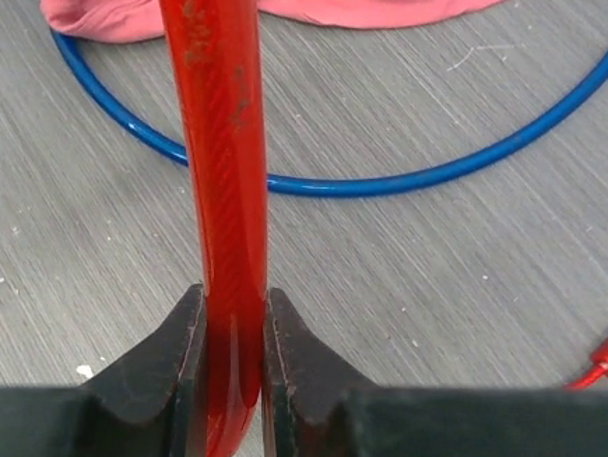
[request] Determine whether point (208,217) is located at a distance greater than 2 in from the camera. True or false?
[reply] true
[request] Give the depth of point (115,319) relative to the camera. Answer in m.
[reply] approx. 0.336 m
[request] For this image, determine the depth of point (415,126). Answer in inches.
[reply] approx. 15.6 in
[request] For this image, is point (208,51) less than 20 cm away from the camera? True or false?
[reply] true
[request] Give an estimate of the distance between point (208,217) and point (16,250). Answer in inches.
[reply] approx. 11.8 in
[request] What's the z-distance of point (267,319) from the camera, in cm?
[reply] approx. 11.7 cm
